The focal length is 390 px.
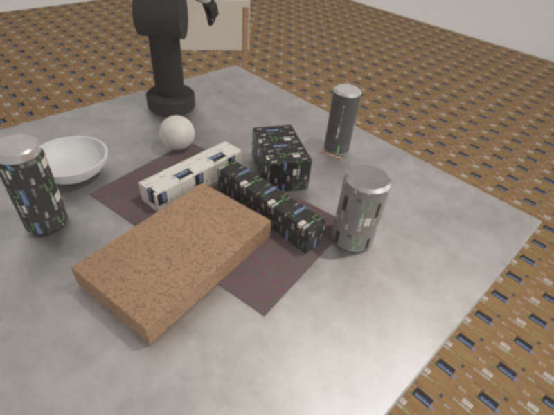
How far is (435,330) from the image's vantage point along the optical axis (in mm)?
514

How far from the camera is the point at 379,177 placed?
21.71 inches

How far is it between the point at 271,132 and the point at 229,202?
18.8cm

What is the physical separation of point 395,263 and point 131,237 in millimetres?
389

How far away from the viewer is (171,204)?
61.0cm

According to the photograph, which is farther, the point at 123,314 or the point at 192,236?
the point at 192,236

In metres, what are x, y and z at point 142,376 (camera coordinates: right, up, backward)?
(-0.151, -0.190, -0.442)

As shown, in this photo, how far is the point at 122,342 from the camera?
471mm

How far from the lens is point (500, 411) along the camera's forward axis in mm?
1292

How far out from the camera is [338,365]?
0.47 meters

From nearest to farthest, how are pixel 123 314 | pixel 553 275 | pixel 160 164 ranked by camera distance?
pixel 123 314
pixel 160 164
pixel 553 275

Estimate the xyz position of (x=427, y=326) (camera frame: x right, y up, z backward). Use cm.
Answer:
(19.8, -15.6, -51.8)

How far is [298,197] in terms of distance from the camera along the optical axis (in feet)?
2.30

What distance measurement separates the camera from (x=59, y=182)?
2.135 ft

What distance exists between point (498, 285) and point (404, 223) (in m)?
1.31

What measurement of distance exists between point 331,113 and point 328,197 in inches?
6.95

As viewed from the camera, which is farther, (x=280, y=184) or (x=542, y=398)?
(x=542, y=398)
